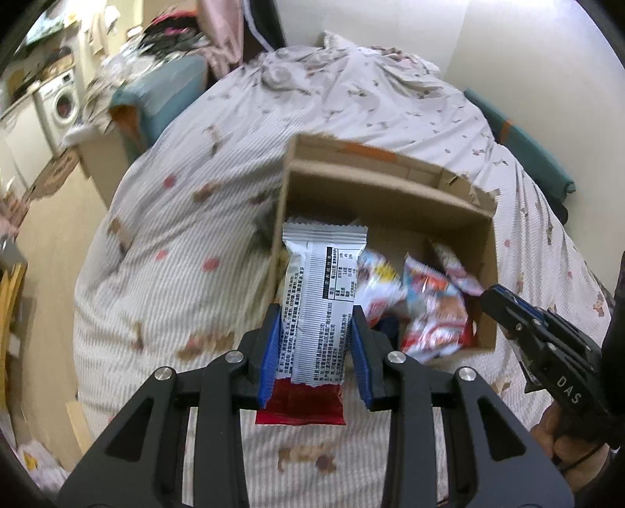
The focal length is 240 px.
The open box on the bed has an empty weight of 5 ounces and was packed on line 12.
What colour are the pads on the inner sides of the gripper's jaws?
Blue
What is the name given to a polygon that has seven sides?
A heptagon
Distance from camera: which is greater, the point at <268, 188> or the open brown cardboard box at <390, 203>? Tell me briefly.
The point at <268, 188> is the more distant one.
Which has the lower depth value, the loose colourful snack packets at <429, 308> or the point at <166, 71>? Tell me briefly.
The loose colourful snack packets at <429, 308> are closer.
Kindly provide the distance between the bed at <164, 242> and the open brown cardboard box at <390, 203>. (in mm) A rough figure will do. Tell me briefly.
About 335 millimetres.
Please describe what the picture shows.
A black gripper holds a white and red wrapped packet above a bed, on which an open box containing further packets rests.
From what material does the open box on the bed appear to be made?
Brown cardboard
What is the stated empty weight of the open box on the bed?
The stated empty weight of the box is 5 ounces.
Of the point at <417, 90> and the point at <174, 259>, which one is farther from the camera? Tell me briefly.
The point at <417, 90> lies farther out.
